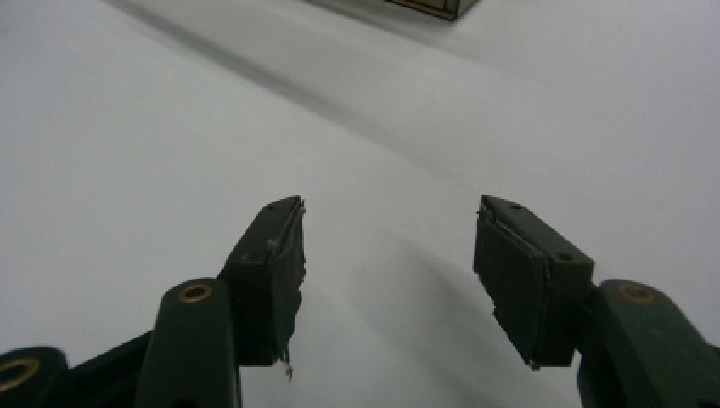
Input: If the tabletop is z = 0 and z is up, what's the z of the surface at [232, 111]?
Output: 0.0 centimeters
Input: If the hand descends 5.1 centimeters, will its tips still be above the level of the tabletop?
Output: No
